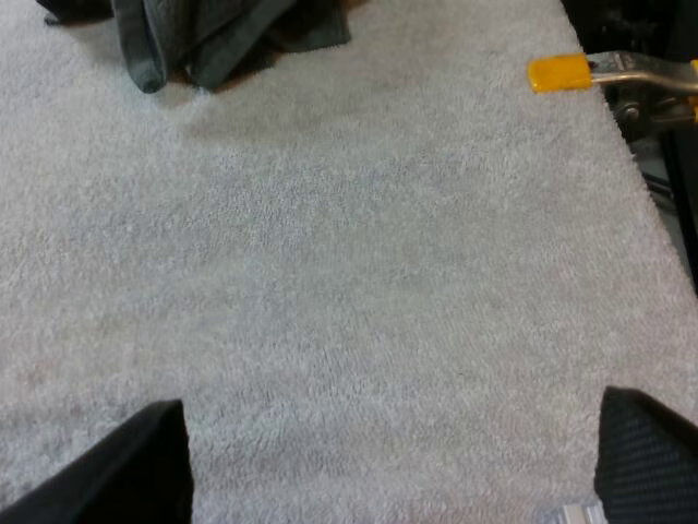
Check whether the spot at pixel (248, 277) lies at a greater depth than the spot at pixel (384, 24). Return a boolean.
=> False
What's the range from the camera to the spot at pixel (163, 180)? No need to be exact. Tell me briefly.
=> It's roughly 345 mm from the lens.
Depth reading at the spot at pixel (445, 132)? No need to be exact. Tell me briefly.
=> I'd say 346 mm.
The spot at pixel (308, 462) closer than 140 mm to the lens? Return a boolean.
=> False
